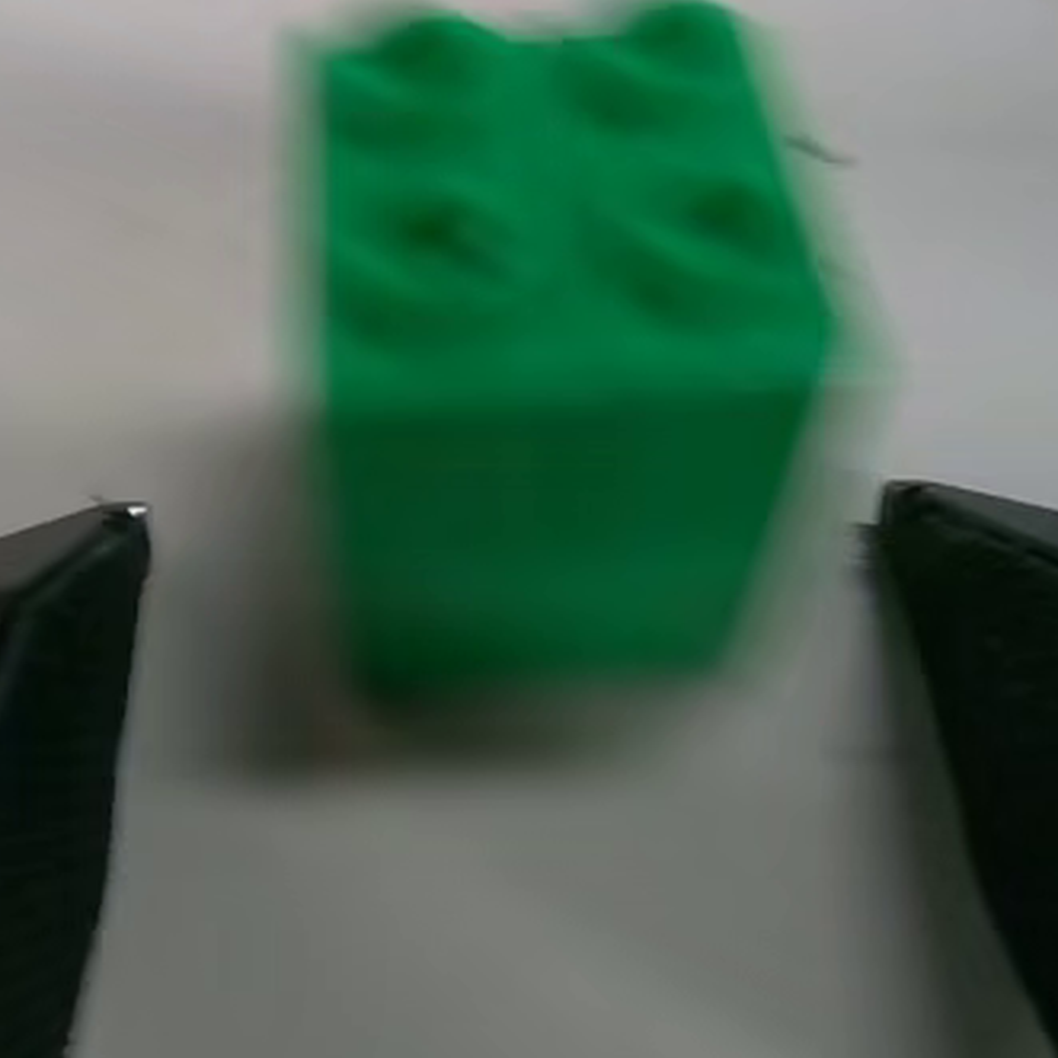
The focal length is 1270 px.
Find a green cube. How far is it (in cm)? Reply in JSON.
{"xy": [576, 318], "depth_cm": 7.4}
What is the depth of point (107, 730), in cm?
9.0
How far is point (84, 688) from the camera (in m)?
0.085
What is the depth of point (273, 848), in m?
0.091
